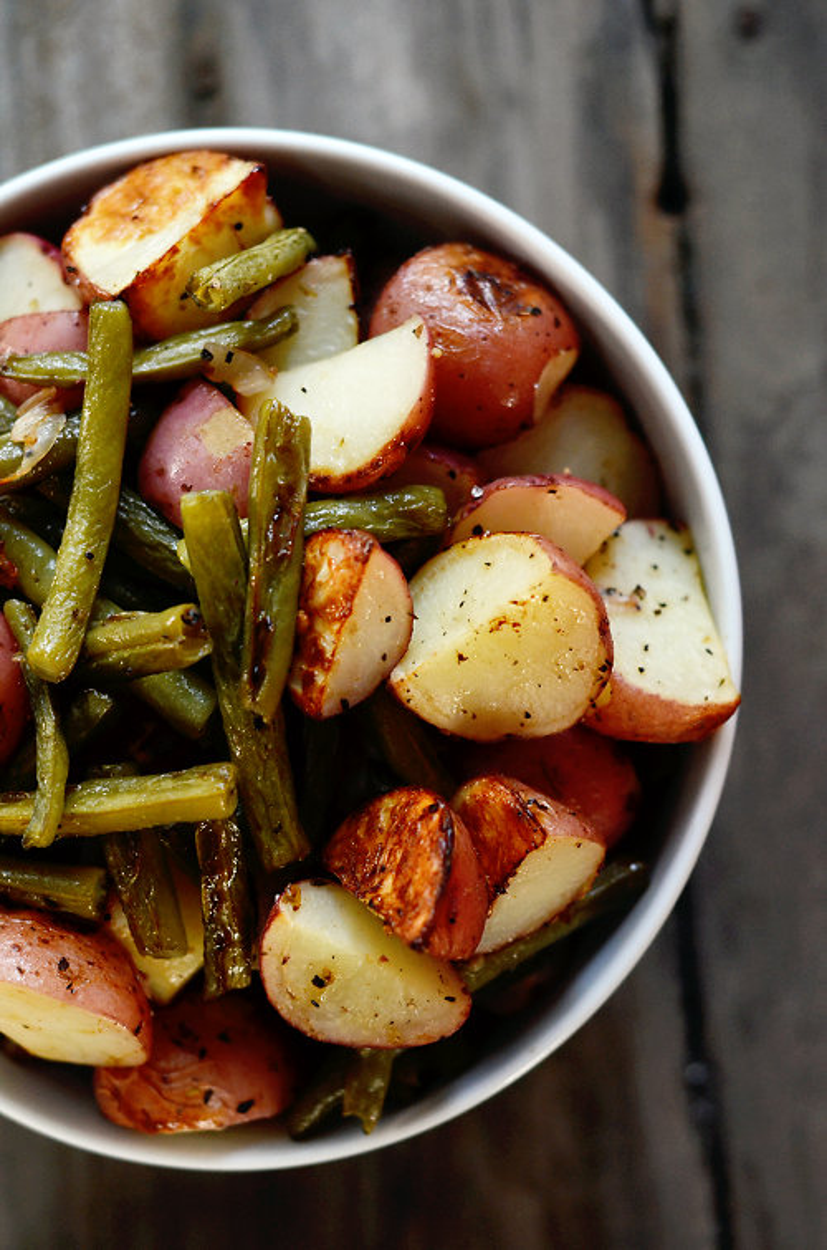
Width-wise, the red potato half @ (503, 639) comes in at 4 cm.
Physically, the roasted green bean @ (90, 495) is about 8 cm in length.
In the real scene, the red potato half @ (503, 639) and the roasted green bean @ (90, 495) are separated by 9 cm, point to point.
The roasted green bean @ (90, 495) is at a depth of 35 cm.
